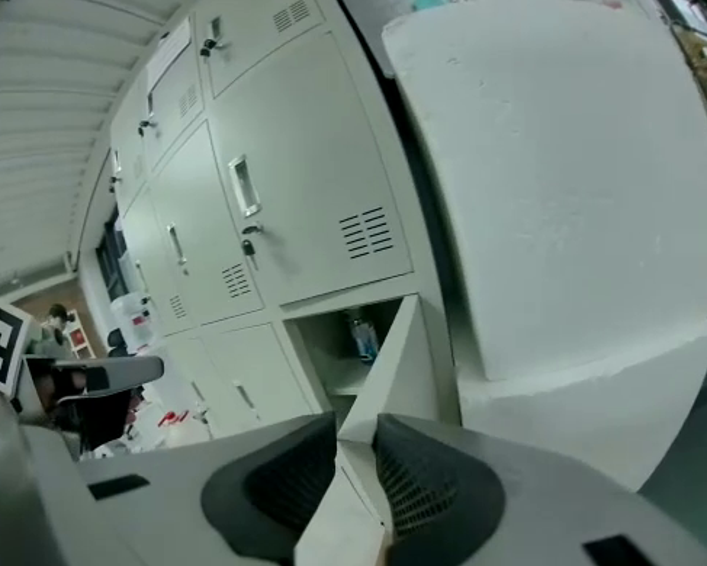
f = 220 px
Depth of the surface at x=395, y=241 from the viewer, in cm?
approximately 31.1 cm
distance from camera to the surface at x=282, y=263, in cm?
approximately 37.0 cm
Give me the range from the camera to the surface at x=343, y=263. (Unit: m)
approximately 0.340 m
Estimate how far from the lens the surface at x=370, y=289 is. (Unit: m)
approximately 0.339 m
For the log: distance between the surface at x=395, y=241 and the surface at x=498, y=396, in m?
approximately 0.260 m
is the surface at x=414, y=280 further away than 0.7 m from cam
no
